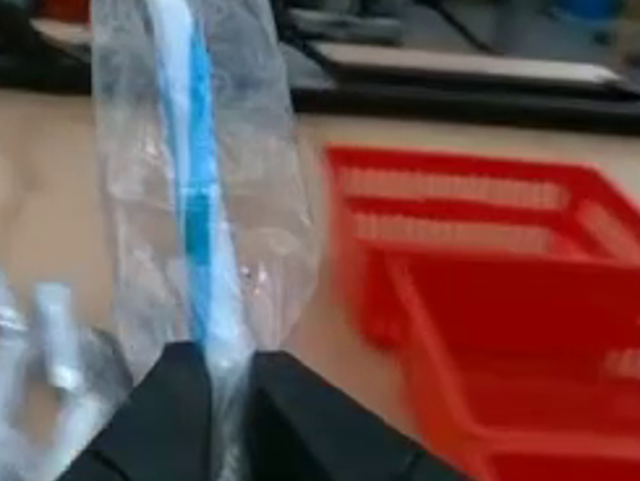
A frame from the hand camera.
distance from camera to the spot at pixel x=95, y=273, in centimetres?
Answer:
42.1 centimetres.
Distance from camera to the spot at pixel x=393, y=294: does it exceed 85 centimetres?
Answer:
Nope.
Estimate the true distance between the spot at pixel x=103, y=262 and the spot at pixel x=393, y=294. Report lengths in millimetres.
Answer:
150 millimetres.
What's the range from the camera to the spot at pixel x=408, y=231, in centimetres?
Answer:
49.3 centimetres.
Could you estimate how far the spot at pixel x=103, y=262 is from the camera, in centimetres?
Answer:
43.1 centimetres.
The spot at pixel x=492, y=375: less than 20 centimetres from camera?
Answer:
Nope.
